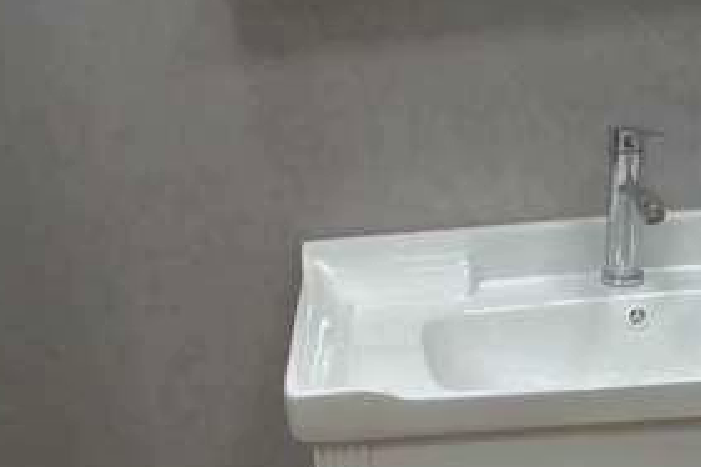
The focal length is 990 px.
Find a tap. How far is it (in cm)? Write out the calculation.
Pixel: (629, 203)
Endpoints: (631, 287), (639, 127)
Size in the image = sqrt((639 - 631)**2 + (287 - 127)**2) = 160 px
True size ~ 19.7 cm
Depth = focal length * true size / size in the image = 990 * 19.7 / 160 = 121.9 cm
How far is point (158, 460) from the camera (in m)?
1.413
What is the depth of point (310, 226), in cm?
129.7
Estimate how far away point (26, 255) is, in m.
1.332
